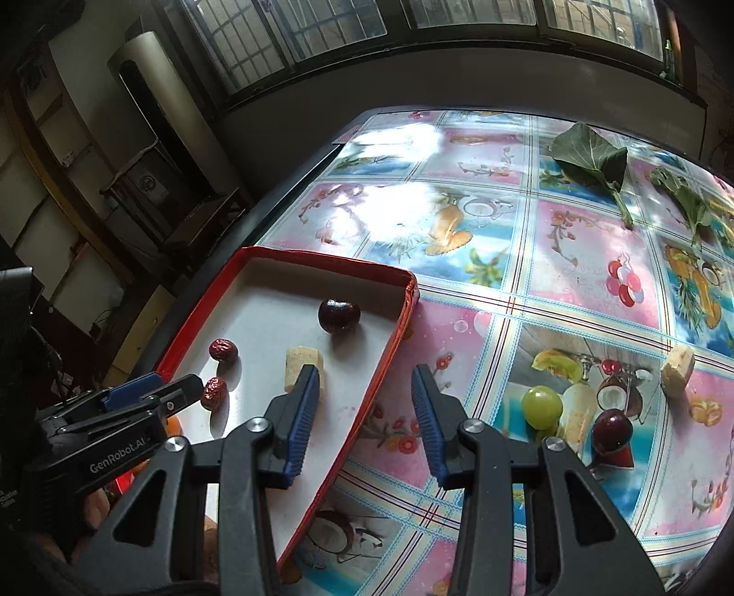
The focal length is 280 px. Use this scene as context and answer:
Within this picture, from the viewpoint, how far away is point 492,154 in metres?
0.30

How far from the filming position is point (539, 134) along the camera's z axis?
0.29m

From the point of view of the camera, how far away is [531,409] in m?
0.13

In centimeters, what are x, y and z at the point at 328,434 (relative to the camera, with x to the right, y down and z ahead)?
(-2.3, 8.6, 17.0)

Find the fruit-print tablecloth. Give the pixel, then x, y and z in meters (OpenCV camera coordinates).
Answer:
[459, 321], at (0.067, 0.014, 0.191)

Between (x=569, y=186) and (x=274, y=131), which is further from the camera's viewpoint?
(x=274, y=131)

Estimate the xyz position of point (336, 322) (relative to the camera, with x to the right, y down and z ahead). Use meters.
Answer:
(-0.019, 0.015, 0.199)

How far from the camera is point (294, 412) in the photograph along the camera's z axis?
0.08m

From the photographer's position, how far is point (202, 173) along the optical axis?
1.39 metres

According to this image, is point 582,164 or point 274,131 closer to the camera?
point 582,164

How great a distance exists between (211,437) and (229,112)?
6.239 feet

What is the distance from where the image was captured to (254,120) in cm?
134.9

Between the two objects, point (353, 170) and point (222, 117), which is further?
point (222, 117)

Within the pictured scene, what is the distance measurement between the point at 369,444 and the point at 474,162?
12.89 inches

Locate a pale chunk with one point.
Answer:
(678,369)

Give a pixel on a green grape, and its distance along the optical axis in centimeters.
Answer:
(542, 407), 12.3 centimeters

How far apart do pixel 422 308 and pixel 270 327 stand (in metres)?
0.13

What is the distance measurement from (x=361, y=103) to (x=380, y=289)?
49.43 inches

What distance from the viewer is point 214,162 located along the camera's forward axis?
1.47 metres

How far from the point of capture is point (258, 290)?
27.4cm
